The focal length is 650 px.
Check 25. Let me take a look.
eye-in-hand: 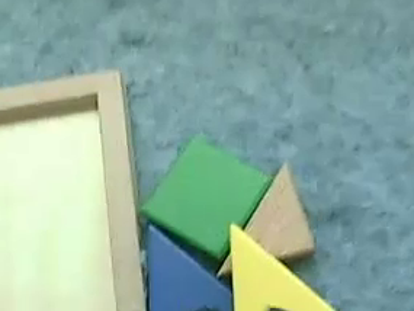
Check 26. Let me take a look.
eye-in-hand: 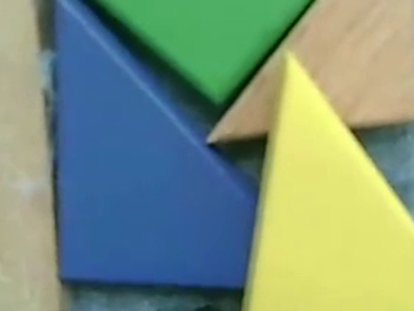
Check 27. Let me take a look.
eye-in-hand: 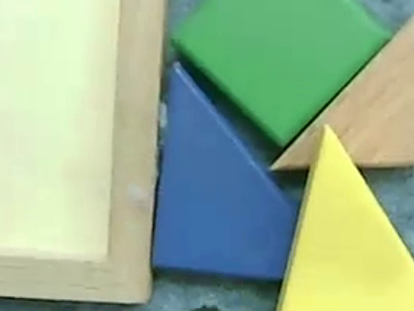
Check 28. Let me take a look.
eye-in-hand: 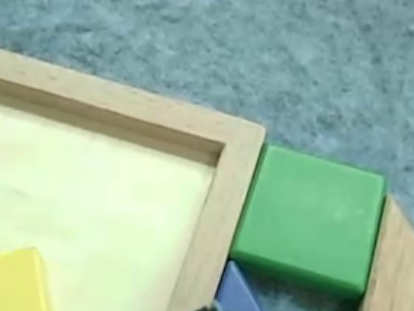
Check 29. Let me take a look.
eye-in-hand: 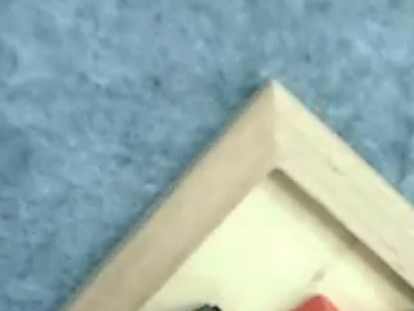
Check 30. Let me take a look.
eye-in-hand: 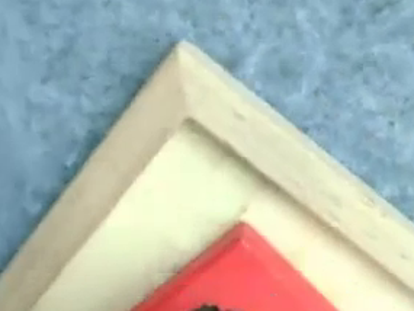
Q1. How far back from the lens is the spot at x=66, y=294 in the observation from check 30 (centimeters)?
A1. Around 14.9 cm

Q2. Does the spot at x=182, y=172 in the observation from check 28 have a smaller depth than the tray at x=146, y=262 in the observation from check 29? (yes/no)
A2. No

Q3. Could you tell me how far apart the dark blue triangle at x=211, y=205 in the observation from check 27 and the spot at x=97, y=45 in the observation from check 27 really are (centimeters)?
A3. Around 4.7 cm

